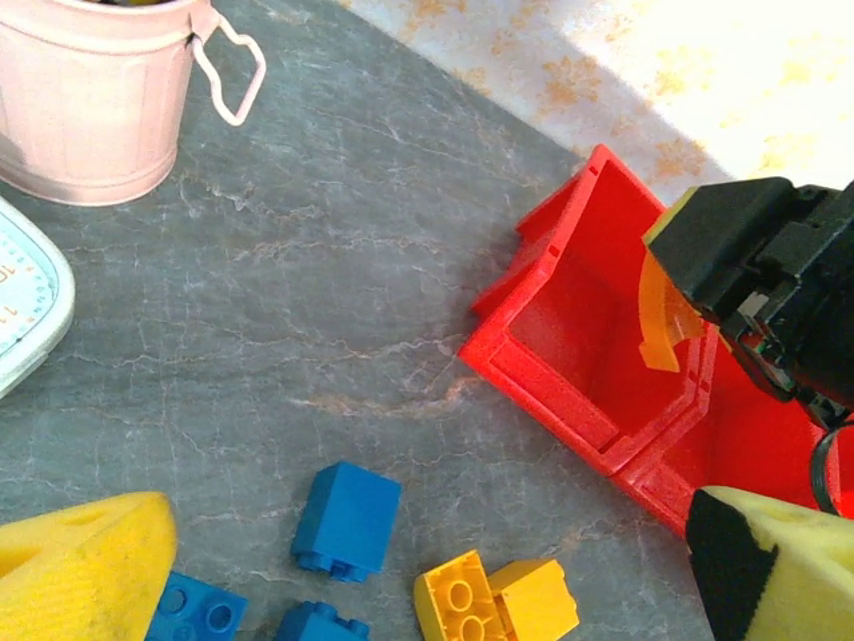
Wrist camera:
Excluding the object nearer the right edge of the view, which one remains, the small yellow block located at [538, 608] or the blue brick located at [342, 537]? the blue brick
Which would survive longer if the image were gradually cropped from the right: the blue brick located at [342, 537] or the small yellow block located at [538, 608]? the blue brick
